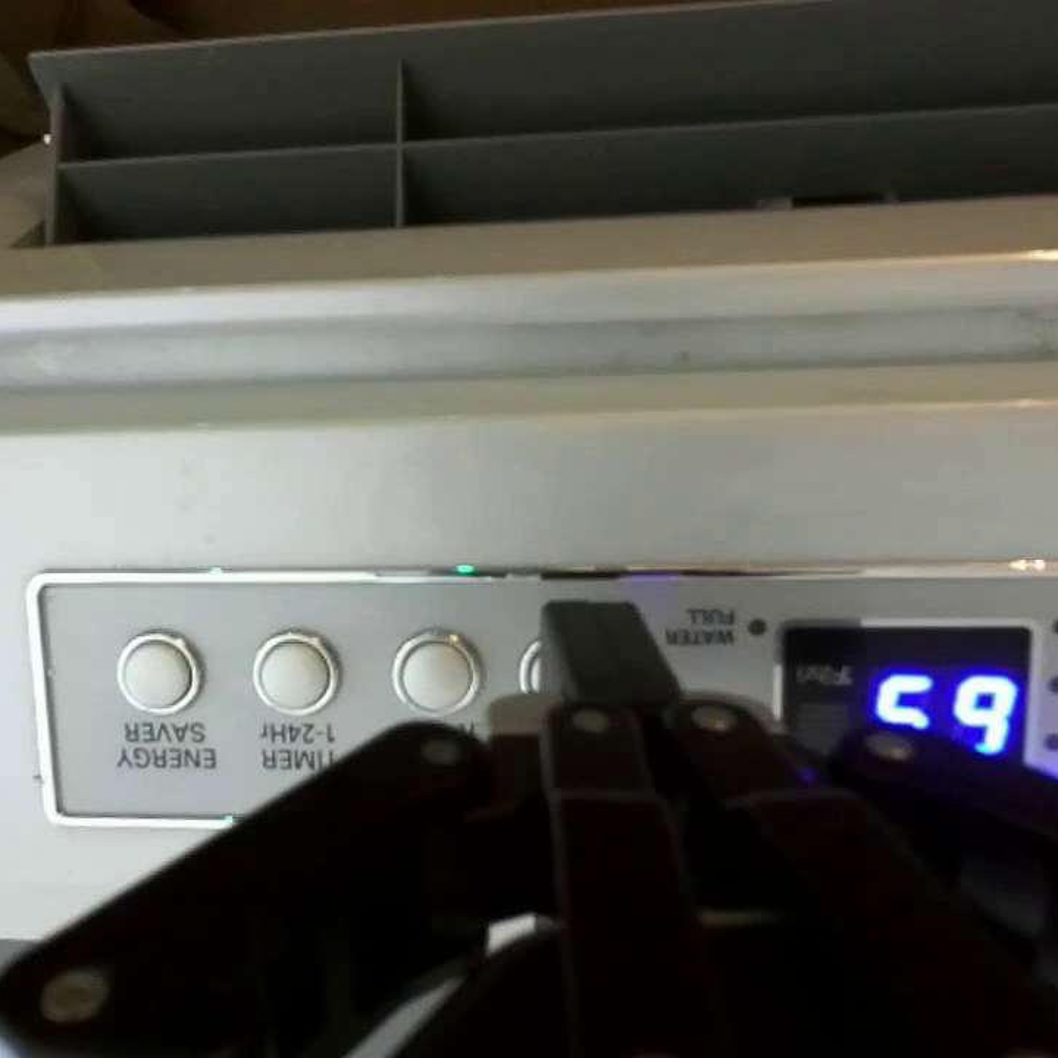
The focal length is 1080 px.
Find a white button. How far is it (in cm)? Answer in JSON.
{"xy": [296, 666], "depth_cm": 19.5}
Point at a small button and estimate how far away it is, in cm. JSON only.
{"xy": [438, 670], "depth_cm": 19.2}
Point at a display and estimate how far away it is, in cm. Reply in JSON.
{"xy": [935, 681], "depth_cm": 18.3}
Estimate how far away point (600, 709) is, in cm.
12.9
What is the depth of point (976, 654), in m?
0.18
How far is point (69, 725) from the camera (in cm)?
20.4
